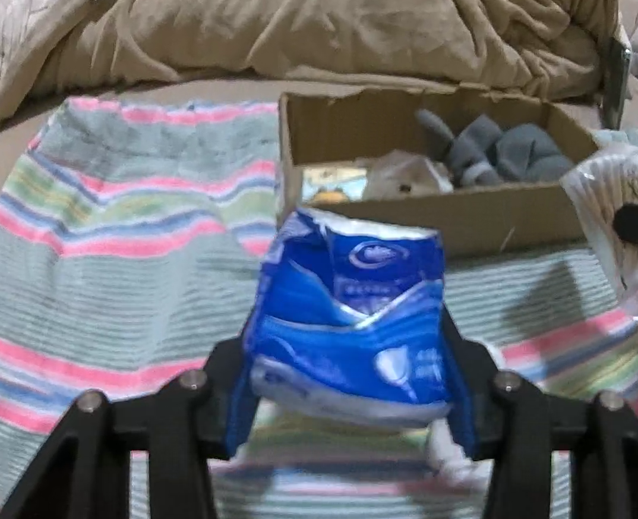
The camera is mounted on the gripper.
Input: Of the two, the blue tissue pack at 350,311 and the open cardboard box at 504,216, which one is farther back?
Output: The open cardboard box.
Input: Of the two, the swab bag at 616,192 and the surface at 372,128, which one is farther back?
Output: The surface at 372,128.
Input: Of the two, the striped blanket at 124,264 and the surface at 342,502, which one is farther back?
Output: The striped blanket at 124,264.
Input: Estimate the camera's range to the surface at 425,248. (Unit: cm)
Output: 11.8 cm.
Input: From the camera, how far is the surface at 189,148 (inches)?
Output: 12.5 in.
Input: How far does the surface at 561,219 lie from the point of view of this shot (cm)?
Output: 21.4 cm.
